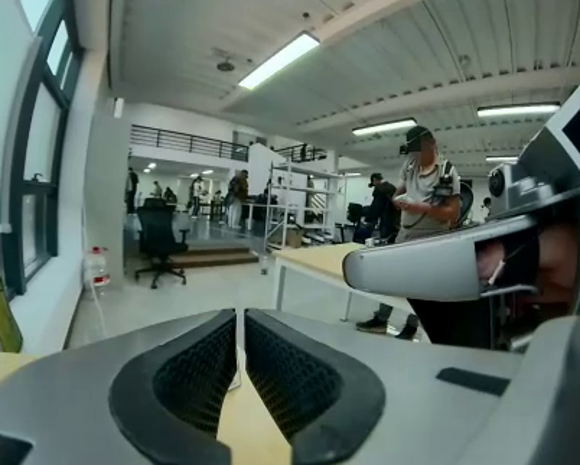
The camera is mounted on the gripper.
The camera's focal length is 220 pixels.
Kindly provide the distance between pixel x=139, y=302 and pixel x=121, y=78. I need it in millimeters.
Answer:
roughly 3111 millimeters
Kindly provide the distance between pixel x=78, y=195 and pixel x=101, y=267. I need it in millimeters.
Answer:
roughly 729 millimeters
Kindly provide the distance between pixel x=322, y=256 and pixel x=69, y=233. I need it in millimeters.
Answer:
roughly 2210 millimeters
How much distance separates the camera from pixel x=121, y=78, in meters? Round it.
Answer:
roughly 2.07 meters
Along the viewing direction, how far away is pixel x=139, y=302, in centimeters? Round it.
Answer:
roughly 171 centimeters
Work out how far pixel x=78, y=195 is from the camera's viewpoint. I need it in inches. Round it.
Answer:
roughly 55 inches
